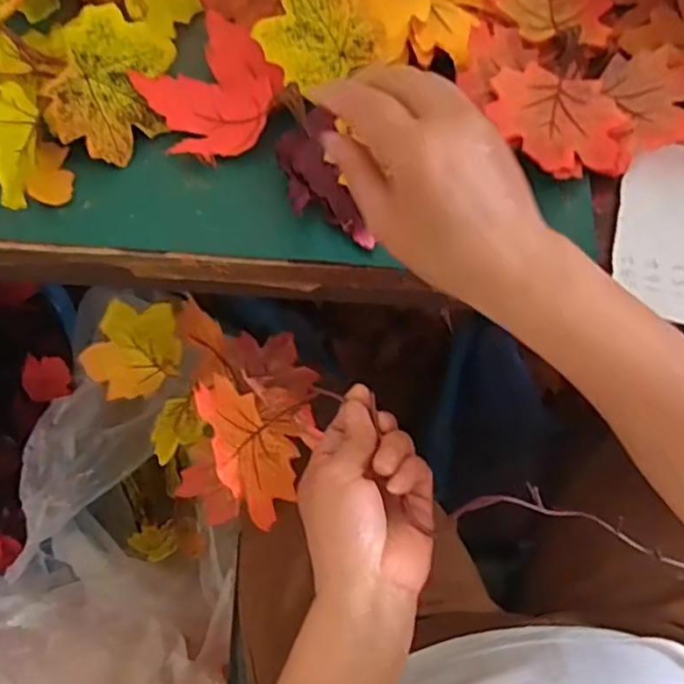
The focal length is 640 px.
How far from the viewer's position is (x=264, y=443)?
0.400m

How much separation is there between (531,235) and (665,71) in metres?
0.229

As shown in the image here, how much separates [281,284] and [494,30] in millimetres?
230

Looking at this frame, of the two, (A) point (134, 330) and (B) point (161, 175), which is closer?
(B) point (161, 175)

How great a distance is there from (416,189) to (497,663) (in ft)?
1.012

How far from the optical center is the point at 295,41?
17.57 inches

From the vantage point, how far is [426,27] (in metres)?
0.468

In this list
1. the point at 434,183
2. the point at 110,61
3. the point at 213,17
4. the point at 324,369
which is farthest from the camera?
the point at 324,369

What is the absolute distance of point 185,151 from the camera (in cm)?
43.5

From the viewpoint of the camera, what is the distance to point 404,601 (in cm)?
32.7

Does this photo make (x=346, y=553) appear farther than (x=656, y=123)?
No

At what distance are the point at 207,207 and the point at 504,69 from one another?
0.734ft

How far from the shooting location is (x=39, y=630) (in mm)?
553

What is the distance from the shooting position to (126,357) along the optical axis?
0.494 m

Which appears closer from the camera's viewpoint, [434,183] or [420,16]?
[434,183]

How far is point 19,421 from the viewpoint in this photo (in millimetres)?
872

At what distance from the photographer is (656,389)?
0.312 m

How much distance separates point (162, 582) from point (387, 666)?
432 millimetres

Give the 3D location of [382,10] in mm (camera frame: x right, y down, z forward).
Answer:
(27, -230, 464)

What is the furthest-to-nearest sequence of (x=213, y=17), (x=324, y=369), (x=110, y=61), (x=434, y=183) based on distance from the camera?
(x=324, y=369), (x=213, y=17), (x=110, y=61), (x=434, y=183)

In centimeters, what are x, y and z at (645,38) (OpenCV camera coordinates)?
(21.6, -21.5, 47.8)

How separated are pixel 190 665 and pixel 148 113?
50.9 cm

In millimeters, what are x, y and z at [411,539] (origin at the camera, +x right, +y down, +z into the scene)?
(37, 108, 344)
